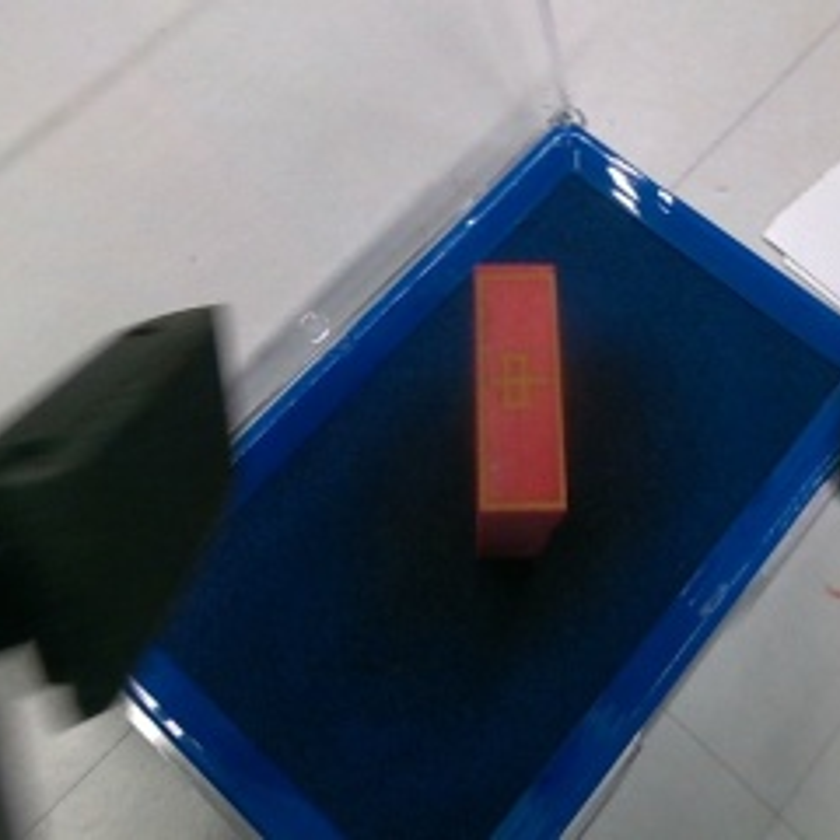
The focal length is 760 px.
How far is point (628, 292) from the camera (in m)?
0.145
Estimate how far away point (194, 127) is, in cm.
17.1
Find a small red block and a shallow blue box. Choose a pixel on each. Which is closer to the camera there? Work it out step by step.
Small red block: at (523, 404), depth ≈ 9.6 cm
Shallow blue box: at (722, 330), depth ≈ 14.2 cm
Depths: 9.6 < 14.2
Answer: small red block
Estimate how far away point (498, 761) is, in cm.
11.9
